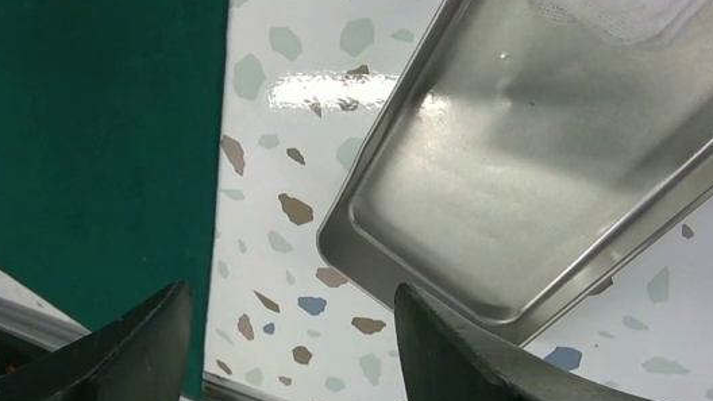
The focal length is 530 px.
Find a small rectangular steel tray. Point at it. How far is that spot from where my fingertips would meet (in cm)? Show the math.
Where the fingertips would meet: pixel (291, 295), depth ~ 14.9 cm
Small rectangular steel tray: pixel (534, 149), depth ~ 18.3 cm
Ahead = object depth - fingertip depth = 18.3 - 14.9 = 3.4 cm
Right of the fingertips ~ 8.4 cm
Down from the fingertips ~ -4.6 cm
Straight-line distance = sqrt(ahead**2 + right**2 + down**2) = sqrt(3.4**2 + 8.4**2 + (-4.6)**2) = 10.2 cm
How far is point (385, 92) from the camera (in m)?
0.202
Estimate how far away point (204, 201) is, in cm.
28.3
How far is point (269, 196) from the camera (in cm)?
26.0
